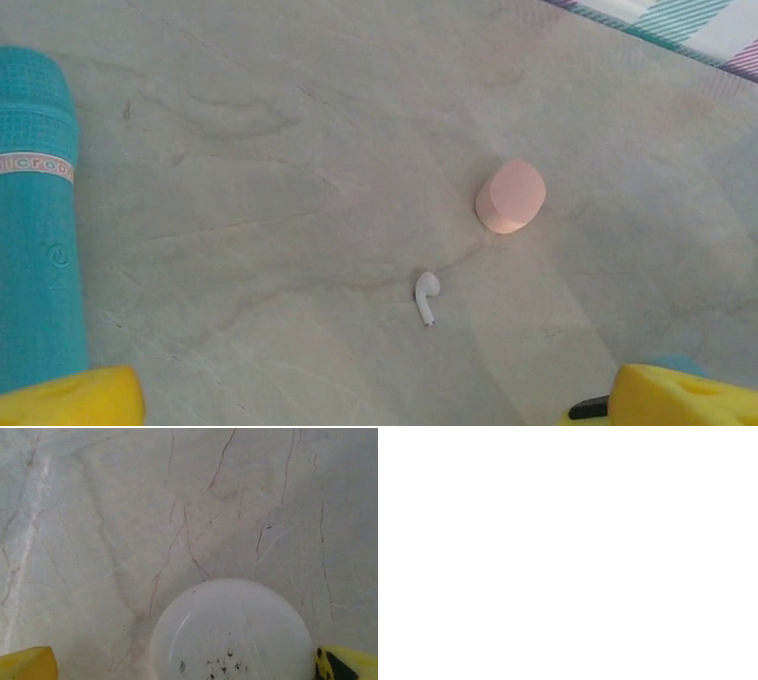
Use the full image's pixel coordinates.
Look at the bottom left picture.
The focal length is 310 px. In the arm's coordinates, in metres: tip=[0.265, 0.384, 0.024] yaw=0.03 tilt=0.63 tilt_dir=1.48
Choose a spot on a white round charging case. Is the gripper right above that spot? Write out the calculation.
White round charging case: pixel (232, 651)
Where the gripper would land: (184, 663)
Offset right in the picture ≈ 0.012 m
Offset up in the picture ≈ 0.006 m
Picture right, in the arm's axes = (cos(yaw), sin(yaw)) = (cos(0.03), sin(0.03)) = (1.000, 0.030)
Picture up, in the arm's axes = (-sin(yaw), cos(yaw)) = (-0.030, 1.000)
Move = offset right × picture right + offset up × picture up = 0.012 × (1.000, 0.030) + 0.006 × (-0.030, 1.000) = (0.012, 0.006) m
Goal = tip + move = (0.265, 0.384) + (0.012, 0.006) = (0.277, 0.390) m
Length of the move = √(0.012² + 0.006²) = 0.013 m
Lined up (within 0.02 m)? 0.013 < 0.02, so yes
